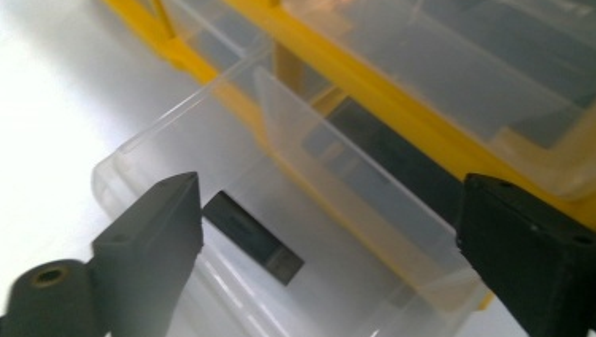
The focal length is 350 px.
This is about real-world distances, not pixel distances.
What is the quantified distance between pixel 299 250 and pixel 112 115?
0.561 feet

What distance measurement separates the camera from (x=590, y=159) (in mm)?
84

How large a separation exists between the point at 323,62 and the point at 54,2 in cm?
31.7

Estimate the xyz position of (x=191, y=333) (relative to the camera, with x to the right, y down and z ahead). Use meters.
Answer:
(-0.059, 0.091, 0.189)

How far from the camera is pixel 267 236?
0.18 meters

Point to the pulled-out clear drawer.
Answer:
[325,280]

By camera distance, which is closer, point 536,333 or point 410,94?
point 536,333

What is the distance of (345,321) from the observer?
0.19m

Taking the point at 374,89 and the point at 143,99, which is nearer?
the point at 374,89

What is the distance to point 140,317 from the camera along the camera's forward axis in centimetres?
6.5

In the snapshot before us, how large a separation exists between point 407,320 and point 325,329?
46 millimetres

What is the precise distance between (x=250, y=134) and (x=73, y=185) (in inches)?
4.82

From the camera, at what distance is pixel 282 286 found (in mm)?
198

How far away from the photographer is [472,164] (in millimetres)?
103

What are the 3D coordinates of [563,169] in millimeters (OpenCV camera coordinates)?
(69, 0, 89)

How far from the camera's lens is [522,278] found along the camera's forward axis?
2.75 inches

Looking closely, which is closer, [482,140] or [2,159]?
[482,140]

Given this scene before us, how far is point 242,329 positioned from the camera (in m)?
0.19
